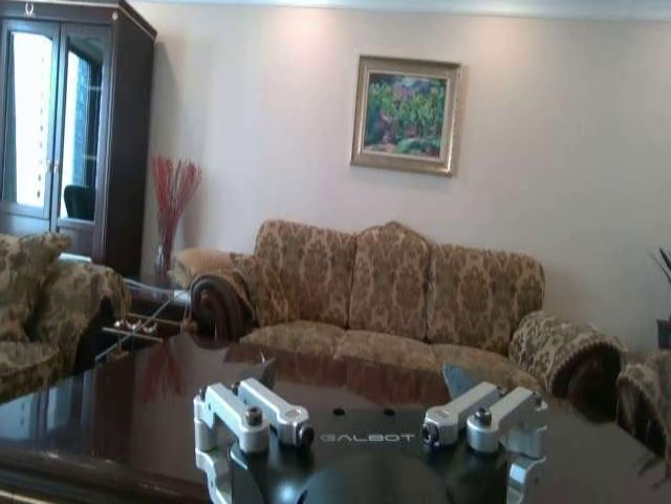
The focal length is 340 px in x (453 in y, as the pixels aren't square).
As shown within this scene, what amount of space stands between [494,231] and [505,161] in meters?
0.42

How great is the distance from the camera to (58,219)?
271.2cm

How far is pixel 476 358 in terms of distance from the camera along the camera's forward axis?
1998 millimetres

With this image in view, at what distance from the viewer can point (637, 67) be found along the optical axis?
253.2 cm

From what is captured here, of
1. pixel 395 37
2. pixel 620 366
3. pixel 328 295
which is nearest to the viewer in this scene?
pixel 620 366

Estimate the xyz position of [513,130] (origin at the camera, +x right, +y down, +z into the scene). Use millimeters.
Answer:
(1349, -742, 2643)

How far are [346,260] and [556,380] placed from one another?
138.3 centimetres

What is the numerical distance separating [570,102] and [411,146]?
1.22 m

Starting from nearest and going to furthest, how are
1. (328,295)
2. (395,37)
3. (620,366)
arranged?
(620,366)
(328,295)
(395,37)

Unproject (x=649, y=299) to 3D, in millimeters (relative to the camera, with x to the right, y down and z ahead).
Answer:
(2287, 230, 2505)

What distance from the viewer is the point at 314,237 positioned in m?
2.54

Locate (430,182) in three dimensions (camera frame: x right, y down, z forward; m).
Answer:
(0.724, -0.454, 2.724)

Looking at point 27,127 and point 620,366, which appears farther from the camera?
point 27,127

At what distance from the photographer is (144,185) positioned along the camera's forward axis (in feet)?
9.96

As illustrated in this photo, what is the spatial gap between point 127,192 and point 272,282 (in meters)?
1.59

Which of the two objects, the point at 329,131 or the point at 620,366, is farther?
the point at 329,131

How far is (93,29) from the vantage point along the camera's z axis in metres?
2.63

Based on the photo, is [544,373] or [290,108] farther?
[290,108]

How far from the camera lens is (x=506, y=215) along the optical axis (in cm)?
264.5

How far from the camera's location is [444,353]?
206.9cm

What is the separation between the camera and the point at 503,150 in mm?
2652

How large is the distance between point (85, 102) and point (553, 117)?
12.099ft

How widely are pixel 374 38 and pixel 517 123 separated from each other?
1.24m
